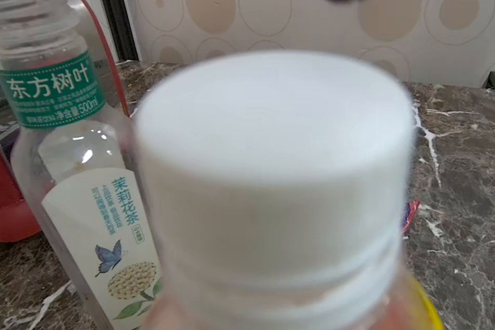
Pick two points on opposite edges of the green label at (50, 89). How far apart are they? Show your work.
True size ≈ 2.6 cm
Edges: (46, 67), (58, 126)
Size in pixels = √((58 − 46)² + (126 − 67)²) = 60 px
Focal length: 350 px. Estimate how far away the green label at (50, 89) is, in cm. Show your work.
Distance from the camera = focal length × true size / size in pixels = 350 × 2.6 / 60 = 15.2 cm
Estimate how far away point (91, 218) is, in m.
0.186
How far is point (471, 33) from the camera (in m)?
0.584
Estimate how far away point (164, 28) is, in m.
0.731
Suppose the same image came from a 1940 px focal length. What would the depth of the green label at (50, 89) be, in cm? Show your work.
Distance from the camera = focal length × true size / size in pixels = 1940 × 2.6 / 60 = 84.1 cm
